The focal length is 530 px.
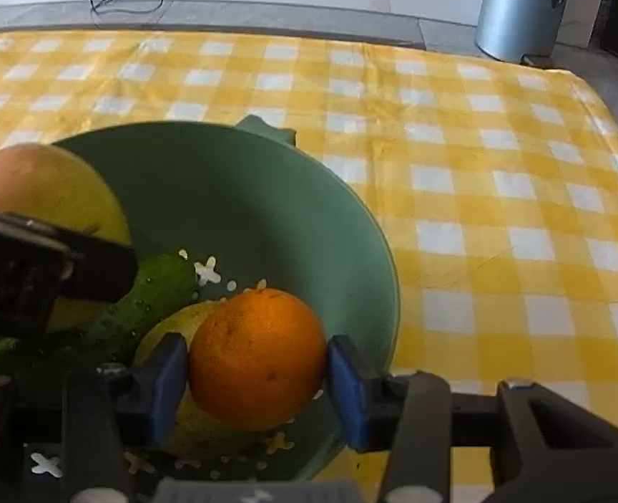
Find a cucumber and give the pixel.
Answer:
(95, 325)

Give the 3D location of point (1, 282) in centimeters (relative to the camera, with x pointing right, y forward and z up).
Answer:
(-5.6, 8.7, -0.6)

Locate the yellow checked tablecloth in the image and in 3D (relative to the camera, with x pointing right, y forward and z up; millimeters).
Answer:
(481,182), at (125, 370, 48)

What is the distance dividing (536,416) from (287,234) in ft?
0.62

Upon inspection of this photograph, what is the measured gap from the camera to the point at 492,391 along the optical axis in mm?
255

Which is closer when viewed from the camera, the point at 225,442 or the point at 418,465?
the point at 418,465

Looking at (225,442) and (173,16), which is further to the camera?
(173,16)

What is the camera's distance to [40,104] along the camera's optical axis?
40.8cm

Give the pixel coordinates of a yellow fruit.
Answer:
(196, 317)

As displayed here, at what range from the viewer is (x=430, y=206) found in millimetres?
348

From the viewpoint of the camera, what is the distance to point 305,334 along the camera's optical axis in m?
0.13

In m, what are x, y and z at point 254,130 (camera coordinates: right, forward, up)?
(-0.026, 0.255, 0.059)

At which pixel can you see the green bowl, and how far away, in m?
(267, 196), 0.260 m

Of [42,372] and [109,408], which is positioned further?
[42,372]

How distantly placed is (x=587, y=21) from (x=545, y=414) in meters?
1.89

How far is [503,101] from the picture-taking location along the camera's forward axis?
0.45m

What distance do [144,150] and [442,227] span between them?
188mm

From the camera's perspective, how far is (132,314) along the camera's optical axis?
0.690 feet

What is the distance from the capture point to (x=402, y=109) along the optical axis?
42.8cm

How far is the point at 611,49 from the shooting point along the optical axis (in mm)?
1614

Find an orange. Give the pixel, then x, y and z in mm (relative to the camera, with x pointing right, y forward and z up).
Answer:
[260, 357], at (-11, 123, -25)

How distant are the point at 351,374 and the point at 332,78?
1.273 feet
